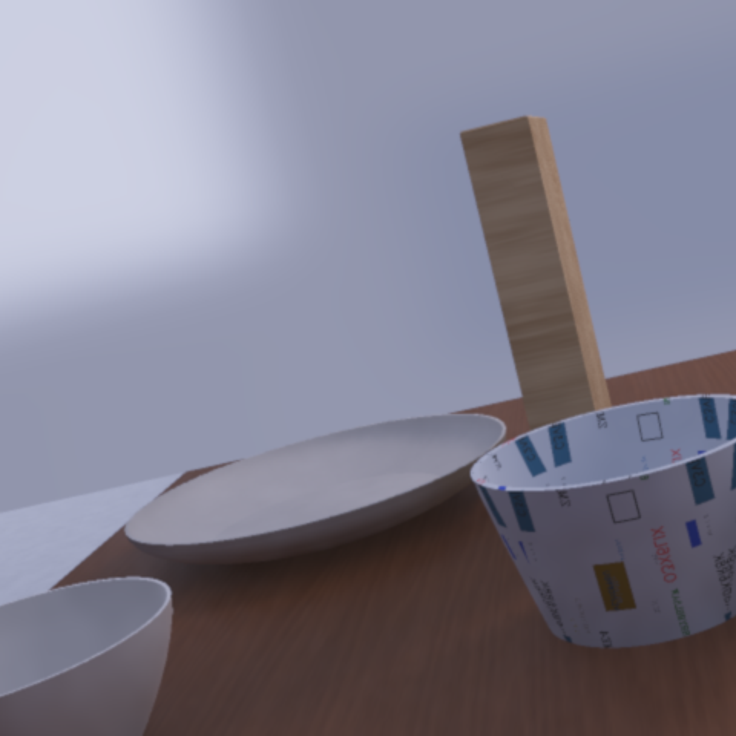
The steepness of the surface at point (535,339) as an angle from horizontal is 90 deg.
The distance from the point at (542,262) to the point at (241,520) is 269 mm.
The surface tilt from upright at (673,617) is 14 deg.
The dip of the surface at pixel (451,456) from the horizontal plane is 23 deg.
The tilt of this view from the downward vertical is 82 deg.
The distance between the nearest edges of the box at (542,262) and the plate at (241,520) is 28 mm.
